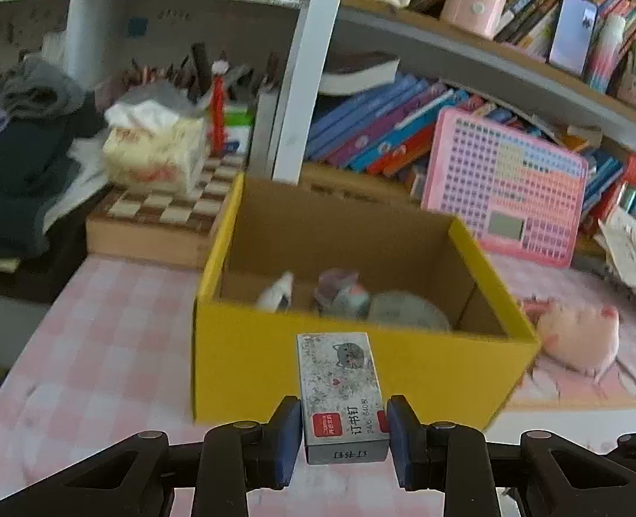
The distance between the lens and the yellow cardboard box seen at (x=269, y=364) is 27.5cm.
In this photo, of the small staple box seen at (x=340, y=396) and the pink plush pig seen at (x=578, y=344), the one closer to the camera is the small staple box.
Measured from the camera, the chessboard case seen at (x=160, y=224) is 45.2cm away.
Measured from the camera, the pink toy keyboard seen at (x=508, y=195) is 68.9cm away.
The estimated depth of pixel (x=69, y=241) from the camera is 43.7cm.
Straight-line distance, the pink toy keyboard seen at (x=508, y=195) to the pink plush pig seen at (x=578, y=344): 32.7cm.
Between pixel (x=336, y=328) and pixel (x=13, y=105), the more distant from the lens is pixel (x=13, y=105).
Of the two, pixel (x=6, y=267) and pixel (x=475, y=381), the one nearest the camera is pixel (x=475, y=381).
